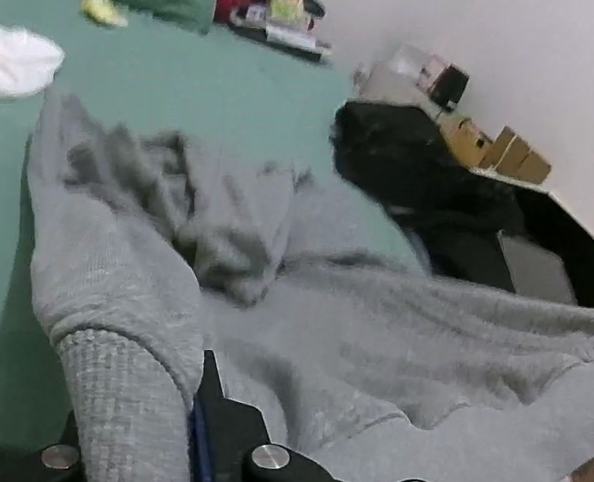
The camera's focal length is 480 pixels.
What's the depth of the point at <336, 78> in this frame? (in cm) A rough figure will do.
161
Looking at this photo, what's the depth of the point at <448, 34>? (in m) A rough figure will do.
2.60
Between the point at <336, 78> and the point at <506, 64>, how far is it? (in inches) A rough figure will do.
55
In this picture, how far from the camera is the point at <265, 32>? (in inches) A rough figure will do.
59
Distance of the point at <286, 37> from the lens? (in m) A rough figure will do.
1.54
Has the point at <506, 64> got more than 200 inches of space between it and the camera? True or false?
false
